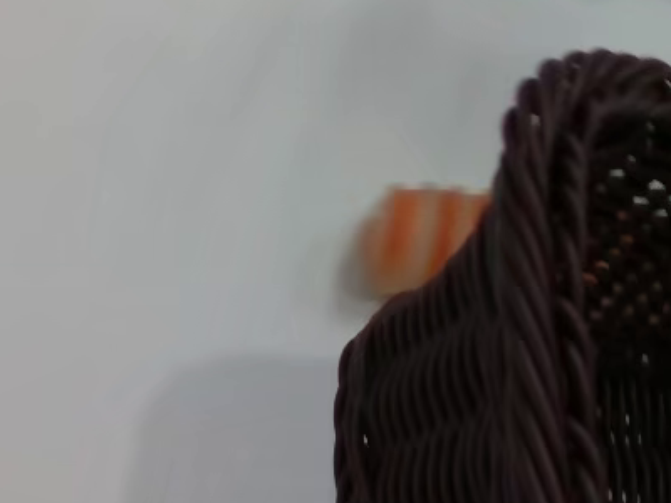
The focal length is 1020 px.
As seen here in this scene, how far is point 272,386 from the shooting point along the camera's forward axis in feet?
1.541

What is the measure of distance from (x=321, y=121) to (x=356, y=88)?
0.101 ft

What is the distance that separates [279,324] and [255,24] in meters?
0.192

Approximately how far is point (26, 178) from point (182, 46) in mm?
119

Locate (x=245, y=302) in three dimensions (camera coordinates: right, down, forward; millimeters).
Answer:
(-43, 25, 491)

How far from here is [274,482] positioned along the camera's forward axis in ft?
1.465

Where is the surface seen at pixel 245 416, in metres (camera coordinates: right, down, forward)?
(-0.040, 0.074, 0.461)

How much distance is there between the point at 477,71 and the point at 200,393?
0.243m

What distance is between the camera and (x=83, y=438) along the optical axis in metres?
0.450

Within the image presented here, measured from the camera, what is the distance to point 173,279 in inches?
19.44

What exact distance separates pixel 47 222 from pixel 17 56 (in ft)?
0.368

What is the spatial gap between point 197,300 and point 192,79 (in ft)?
0.454

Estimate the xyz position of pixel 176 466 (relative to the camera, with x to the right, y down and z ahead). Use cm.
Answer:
(-6.9, 9.4, 44.6)

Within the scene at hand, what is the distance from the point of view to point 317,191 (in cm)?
52.6

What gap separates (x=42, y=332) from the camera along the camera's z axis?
47.4 centimetres

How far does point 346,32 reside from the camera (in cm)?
58.3

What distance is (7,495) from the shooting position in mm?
434

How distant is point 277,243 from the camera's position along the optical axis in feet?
1.670
